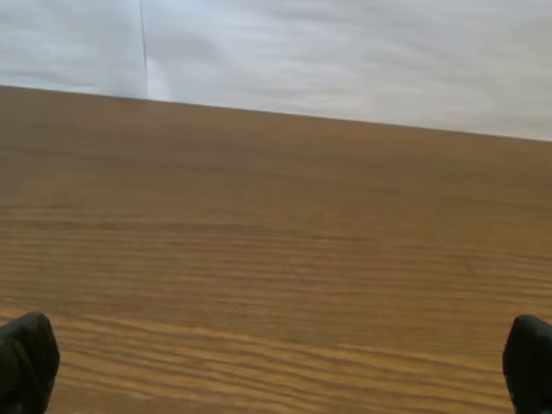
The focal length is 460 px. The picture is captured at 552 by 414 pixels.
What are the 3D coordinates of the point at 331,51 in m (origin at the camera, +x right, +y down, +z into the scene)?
(0.070, -0.197, 0.577)

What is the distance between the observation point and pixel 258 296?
1.137 feet

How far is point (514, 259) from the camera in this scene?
404mm

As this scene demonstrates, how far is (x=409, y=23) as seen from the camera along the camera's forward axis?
0.549 meters

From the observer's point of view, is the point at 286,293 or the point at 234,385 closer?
the point at 234,385

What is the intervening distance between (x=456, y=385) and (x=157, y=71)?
51.6cm

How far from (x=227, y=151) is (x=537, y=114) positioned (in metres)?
0.410

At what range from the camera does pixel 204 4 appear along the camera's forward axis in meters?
0.560

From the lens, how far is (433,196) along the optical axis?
18.93 inches

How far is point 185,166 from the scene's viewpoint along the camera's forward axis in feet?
1.631

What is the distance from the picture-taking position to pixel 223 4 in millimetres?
557

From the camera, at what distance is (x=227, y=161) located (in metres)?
0.512

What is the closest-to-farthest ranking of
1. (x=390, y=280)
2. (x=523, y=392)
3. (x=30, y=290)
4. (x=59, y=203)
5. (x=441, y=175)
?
(x=523, y=392), (x=30, y=290), (x=390, y=280), (x=59, y=203), (x=441, y=175)

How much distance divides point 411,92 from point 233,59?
23.7cm

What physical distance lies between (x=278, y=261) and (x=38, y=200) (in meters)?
0.232

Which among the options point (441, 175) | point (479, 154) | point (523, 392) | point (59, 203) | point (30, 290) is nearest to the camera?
point (523, 392)

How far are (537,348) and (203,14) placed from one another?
0.567 m

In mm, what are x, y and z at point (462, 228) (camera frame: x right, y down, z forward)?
(178, 21, 437)

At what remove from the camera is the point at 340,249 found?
1.306 feet

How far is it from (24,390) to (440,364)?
0.905ft

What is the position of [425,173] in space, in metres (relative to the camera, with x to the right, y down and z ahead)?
(0.170, -0.038, 0.520)

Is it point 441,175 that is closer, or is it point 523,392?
point 523,392

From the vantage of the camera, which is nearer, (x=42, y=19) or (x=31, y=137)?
(x=31, y=137)
